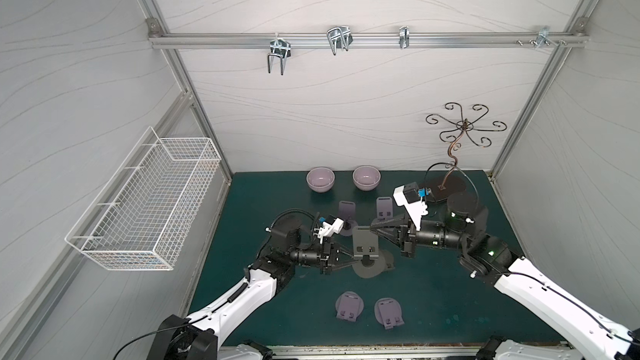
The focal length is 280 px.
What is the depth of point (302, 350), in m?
0.820
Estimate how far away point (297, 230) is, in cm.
64.2
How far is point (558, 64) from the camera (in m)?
0.881
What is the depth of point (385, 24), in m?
0.819
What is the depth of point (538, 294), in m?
0.459
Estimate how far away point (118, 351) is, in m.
0.405
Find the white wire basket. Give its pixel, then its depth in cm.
(145, 213), 70.4 cm
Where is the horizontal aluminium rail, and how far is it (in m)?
(155, 39), 0.782 m
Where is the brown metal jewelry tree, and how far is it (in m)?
(444, 187), 1.166 m
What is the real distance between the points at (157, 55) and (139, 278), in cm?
63.9
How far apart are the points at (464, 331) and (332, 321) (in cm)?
38.7
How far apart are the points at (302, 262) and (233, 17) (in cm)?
72.0
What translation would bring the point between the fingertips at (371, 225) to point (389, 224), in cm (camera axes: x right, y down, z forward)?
3.6, -0.6, -3.3
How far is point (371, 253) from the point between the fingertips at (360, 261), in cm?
6.5
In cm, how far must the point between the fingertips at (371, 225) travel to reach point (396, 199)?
10.4
